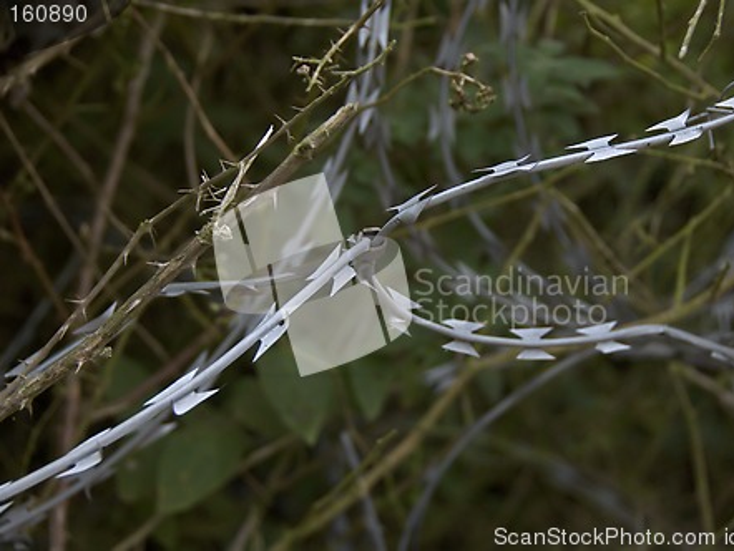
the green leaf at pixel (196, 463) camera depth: 0.711 m.
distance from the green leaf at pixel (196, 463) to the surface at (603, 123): 0.319 m.
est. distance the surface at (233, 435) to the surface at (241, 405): 0.014 m.
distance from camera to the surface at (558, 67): 0.736 m.
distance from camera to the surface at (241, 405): 0.734 m.
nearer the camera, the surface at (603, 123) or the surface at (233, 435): The surface at (233, 435).
